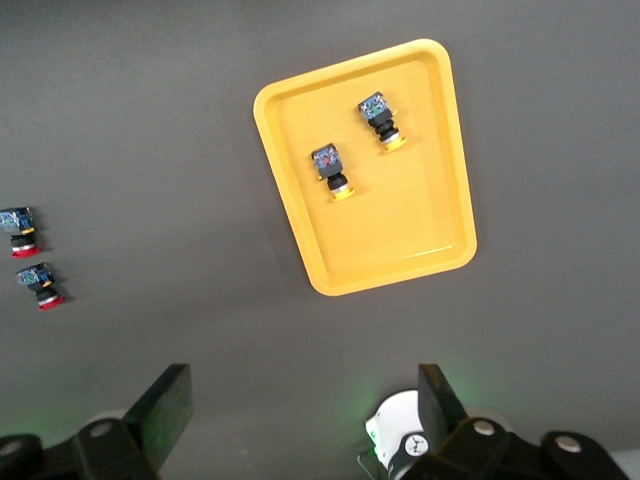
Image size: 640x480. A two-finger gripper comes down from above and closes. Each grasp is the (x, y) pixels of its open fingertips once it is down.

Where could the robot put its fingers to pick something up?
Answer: [[317, 178], [350, 162]]

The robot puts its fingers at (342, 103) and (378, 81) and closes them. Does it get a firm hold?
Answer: No

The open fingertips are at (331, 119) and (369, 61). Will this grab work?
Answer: No

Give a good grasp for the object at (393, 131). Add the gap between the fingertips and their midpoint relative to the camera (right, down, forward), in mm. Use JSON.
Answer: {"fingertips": [[365, 132], [399, 110]], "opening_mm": 55, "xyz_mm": [83, -167, 540]}

